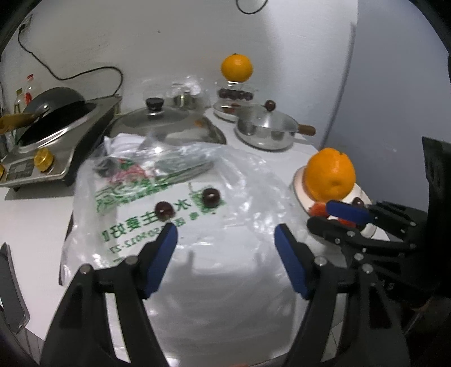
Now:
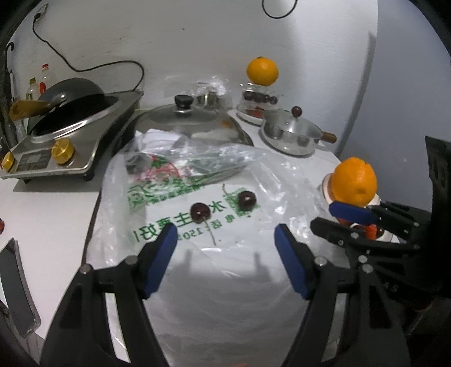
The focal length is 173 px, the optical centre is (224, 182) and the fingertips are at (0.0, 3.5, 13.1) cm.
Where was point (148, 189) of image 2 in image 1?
[118, 191]
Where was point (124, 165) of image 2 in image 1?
[94, 169]
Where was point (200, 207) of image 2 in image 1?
[164, 206]
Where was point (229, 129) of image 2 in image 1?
[202, 128]
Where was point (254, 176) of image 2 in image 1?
[220, 173]
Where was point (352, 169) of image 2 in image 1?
[325, 160]
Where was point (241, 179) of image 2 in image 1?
[209, 176]
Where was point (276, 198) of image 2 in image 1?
[241, 195]
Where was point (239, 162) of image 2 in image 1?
[202, 160]
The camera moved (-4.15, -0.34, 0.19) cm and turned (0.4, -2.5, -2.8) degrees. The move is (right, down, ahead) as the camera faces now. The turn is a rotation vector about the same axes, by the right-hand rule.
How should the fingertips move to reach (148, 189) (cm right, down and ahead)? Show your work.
Match in image 1: (118, 191)
Lens distortion: too large to triangulate
Depth ≈ 23.2 cm
Right of the camera ≈ -10.9 cm
Down from the camera ≈ 1.1 cm
From the fingertips = (right, down, depth) - fingertips = (-10.9, 1.1, 23.2) - (0.0, 3.5, 13.1) = (-10.9, -2.4, 10.1) cm
If I closed now, would that point be between the fingertips? no
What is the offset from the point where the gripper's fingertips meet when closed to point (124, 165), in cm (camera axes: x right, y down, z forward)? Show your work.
Match in image 1: (94, 169)
Lens distortion: too large to triangulate
Depth ≈ 17.2 cm
Right of the camera ≈ -11.3 cm
Down from the camera ≈ -1.9 cm
From the fingertips = (right, down, depth) - fingertips = (-11.3, -1.9, 17.2) - (0.0, 3.5, 13.1) = (-11.3, -5.4, 4.1) cm
If I closed now, would that point be between the fingertips? no
